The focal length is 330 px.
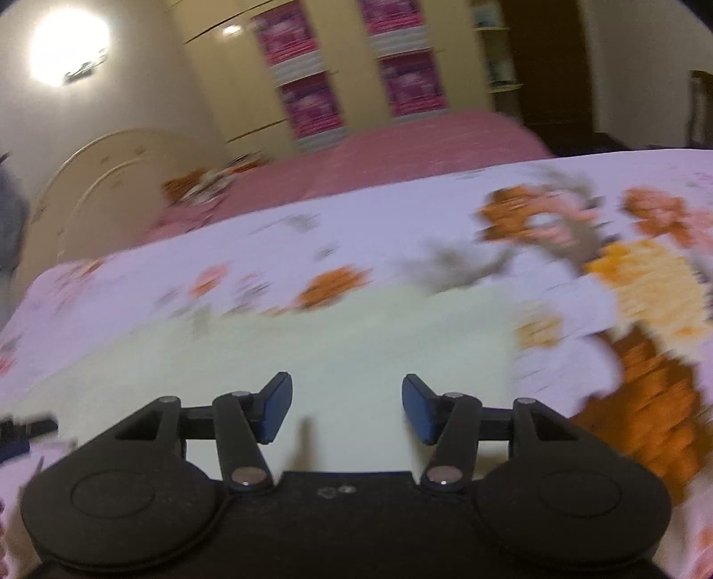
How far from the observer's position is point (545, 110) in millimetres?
2194

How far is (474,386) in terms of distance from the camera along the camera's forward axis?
180mm

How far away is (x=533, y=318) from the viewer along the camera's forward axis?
7.95 inches

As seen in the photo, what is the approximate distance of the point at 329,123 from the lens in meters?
2.220

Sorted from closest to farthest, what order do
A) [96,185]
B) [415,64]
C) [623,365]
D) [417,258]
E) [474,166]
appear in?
[623,365], [417,258], [474,166], [96,185], [415,64]

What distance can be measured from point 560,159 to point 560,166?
0.026 metres

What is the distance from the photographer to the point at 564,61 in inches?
72.20

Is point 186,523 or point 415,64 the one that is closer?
point 186,523

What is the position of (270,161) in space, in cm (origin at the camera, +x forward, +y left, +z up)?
(244.9, 64.0, 114.0)

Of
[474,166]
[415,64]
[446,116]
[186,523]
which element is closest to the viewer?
[186,523]

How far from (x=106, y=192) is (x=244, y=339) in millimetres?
1625

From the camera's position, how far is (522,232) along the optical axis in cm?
26.9

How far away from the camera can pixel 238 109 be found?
2.175 metres

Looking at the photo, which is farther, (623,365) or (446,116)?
(446,116)

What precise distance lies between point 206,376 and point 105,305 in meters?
0.326

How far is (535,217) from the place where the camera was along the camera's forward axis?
0.278 m

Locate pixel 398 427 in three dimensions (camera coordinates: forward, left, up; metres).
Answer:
(0.175, -0.027, -0.069)

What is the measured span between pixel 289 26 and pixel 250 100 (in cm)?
67.5

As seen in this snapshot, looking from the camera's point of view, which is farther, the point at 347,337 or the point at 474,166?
the point at 474,166

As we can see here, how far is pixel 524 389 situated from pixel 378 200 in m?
0.295

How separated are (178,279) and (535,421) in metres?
0.440

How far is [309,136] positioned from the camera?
90.65 inches

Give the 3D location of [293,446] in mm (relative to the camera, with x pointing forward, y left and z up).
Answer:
(185, 34, -86)
